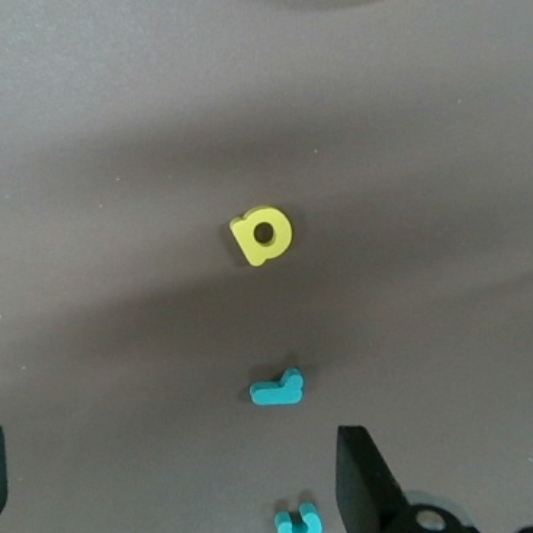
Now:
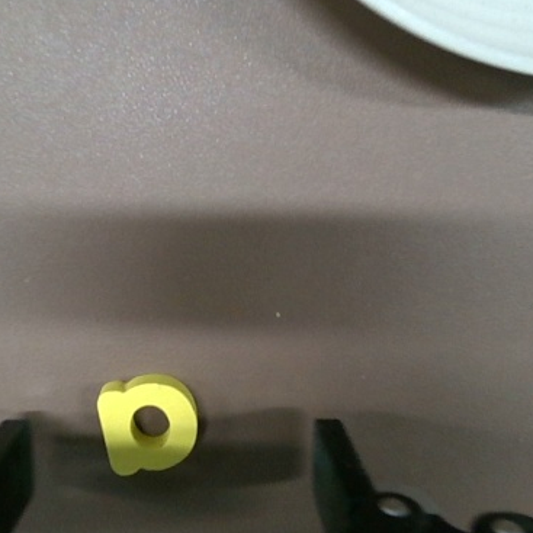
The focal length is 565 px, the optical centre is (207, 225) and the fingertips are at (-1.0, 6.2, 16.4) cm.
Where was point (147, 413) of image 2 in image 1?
[260, 229]
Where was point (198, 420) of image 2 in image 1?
[290, 224]
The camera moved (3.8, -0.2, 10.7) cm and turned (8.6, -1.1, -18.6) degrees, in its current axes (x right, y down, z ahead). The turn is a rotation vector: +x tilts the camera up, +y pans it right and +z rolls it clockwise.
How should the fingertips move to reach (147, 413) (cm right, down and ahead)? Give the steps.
Match in image 1: (260, 229)
Lens distortion: small
Without the rotation = (260, 229) rotated by (-8.6, 1.1, 18.6) degrees = (254, 332)
Disparity in x = 254 − 147 = 107 px
Pixels from centre = 254 − 207 = 47 px
Depth = (focal length × move right − pixels from centre × move ahead) ÷ disparity = (565 × 3.8 − 47 × 10.7) ÷ 107 = (2147 − 502.9) ÷ 107 = 1644.1 ÷ 107 = 15.4 cm
Right of the camera = (x − centre x) × depth ÷ focal length = (147 − 207) × 15.4 ÷ 565 = -1.6 cm
Down from the camera = (y − centre y) × depth ÷ focal length = (413 − 225) × 15.4 ÷ 565 = 5.1 cm
From the fingertips = (right, down, depth) − fingertips = (-1.6, 5.1, 15.4) − (-1.0, 6.2, 16.4) = (-0.6, -1.1, -1.0) cm
Between the fingers? maybe
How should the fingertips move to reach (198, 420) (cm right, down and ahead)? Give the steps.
Match in image 1: (290, 224)
Lens distortion: small
Without the rotation = (290, 224) rotated by (-8.6, 1.1, 18.6) degrees = (284, 337)
Disparity in x = 284 − 198 = 86 px
Pixels from centre = 284 − 207 = 77 px
Depth = (focal length × move right − pixels from centre × move ahead) ÷ disparity = (565 × 3.8 − 77 × 10.7) ÷ 86 = (2147 − 823.9) ÷ 86 = 1323.1 ÷ 86 = 15.4 cm
Right of the camera = (x − centre x) × depth ÷ focal length = (198 − 207) × 15.4 ÷ 565 = -0.2 cm
Down from the camera = (y − centre y) × depth ÷ focal length = (420 − 225) × 15.4 ÷ 565 = 5.3 cm
From the fingertips = (right, down, depth) − fingertips = (-0.2, 5.3, 15.4) − (-1.0, 6.2, 16.4) = (0.8, -0.9, -1.0) cm
Between the fingers? yes
